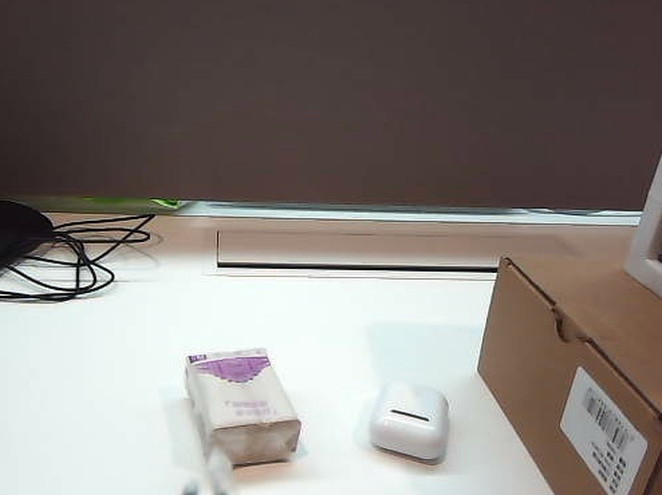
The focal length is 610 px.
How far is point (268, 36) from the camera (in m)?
0.594
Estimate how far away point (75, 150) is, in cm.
63.9
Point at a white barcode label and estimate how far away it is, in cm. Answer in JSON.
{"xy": [603, 439], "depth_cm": 29.7}
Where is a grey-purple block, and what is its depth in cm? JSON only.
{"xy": [240, 403], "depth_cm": 35.0}
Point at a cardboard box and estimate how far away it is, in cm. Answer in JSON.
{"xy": [576, 406], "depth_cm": 31.9}
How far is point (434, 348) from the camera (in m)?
0.467
